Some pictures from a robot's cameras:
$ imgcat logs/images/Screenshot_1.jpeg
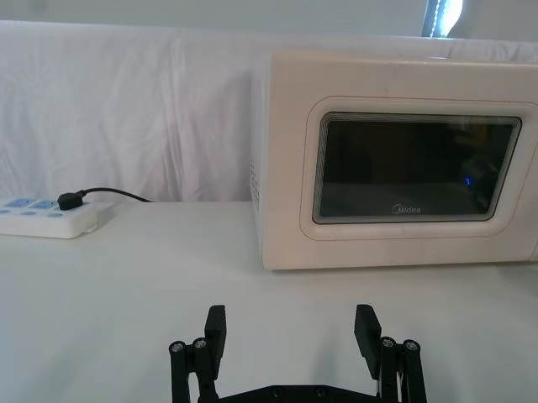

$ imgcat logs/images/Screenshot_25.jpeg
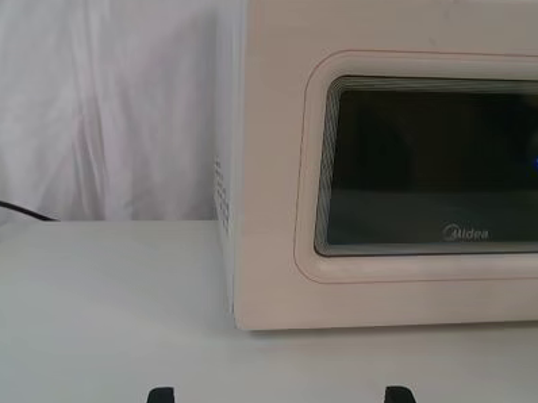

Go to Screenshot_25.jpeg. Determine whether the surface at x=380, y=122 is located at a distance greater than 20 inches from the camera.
no
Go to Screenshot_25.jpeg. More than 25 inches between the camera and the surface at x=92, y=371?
no
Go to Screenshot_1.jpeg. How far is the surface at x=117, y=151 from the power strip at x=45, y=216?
That's roughly 8.3 inches.
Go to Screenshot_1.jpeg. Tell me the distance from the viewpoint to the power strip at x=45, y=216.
Roughly 18.2 inches from the viewpoint.
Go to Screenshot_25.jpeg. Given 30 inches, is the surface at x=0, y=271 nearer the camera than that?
yes
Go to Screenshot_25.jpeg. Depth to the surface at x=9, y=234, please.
About 21.9 inches from the camera.
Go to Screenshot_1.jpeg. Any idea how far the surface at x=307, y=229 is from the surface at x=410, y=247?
Straight line: 5.2 inches.
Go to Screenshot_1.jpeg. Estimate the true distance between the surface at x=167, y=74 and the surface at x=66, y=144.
Straight line: 9.1 inches.
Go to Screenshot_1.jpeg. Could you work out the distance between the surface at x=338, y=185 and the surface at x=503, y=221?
They're about 8.7 inches apart.
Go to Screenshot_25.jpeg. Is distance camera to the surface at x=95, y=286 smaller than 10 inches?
no
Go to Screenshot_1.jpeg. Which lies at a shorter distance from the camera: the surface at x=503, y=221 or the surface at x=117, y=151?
That's the surface at x=503, y=221.
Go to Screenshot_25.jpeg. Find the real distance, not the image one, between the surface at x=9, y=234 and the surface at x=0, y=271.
Close to 3.3 inches.
